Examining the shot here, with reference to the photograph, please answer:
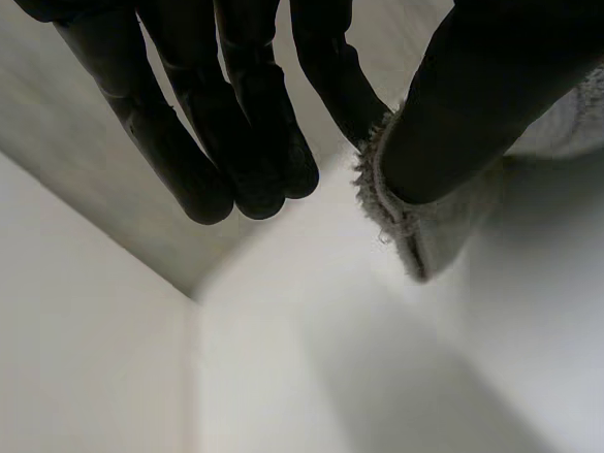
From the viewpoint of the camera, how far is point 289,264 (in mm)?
544

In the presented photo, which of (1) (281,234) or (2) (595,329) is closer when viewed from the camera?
(2) (595,329)

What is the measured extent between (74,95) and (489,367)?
1.968 feet

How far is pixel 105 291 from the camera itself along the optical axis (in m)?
0.559

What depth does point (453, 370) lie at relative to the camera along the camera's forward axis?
0.298 meters

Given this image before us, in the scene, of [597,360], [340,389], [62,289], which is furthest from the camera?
[62,289]

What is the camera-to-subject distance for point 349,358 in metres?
0.364

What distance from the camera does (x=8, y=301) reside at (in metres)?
0.433

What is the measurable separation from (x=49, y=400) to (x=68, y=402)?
1.9 centimetres

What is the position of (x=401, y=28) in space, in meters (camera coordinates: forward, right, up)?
(0.642, 0.159, 0.318)

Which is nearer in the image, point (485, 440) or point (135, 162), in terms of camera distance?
point (485, 440)

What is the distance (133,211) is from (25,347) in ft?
0.895

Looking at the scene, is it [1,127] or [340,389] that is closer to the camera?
[340,389]

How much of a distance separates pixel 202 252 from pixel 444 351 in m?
0.479

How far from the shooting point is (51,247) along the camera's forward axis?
0.534m

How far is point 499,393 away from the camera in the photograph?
0.264m

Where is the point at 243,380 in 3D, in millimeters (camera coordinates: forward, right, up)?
(453, -66, -172)

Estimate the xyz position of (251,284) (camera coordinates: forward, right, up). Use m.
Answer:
(0.578, -0.072, -0.082)

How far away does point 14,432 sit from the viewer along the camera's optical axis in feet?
1.156

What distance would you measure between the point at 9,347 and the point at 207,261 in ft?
1.098

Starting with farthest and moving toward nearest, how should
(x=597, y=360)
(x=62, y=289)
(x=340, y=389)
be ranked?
1. (x=62, y=289)
2. (x=340, y=389)
3. (x=597, y=360)

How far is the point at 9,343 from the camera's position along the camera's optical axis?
40.4cm

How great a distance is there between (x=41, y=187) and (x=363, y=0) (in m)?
0.559
